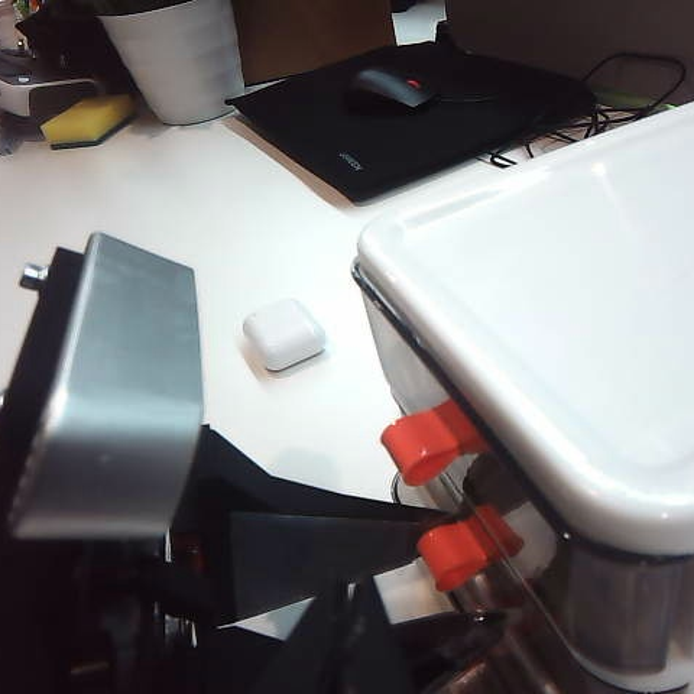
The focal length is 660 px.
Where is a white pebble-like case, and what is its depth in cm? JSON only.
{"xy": [286, 333], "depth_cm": 40.9}
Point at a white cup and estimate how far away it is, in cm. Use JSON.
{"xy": [177, 49], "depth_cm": 78.7}
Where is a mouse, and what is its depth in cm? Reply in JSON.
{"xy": [393, 90], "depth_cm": 68.6}
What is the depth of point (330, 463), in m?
0.35
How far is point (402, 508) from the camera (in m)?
0.21
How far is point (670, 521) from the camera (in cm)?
10.5
